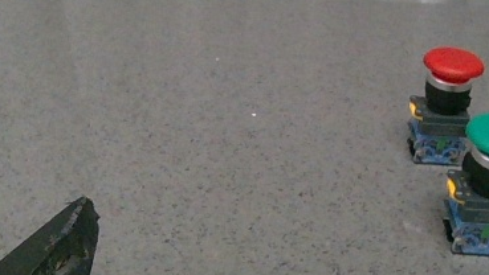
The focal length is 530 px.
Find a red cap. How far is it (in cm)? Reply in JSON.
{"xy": [457, 66], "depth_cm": 33.8}
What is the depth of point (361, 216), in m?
0.324
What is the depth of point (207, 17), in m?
0.617
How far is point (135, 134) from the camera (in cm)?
39.8
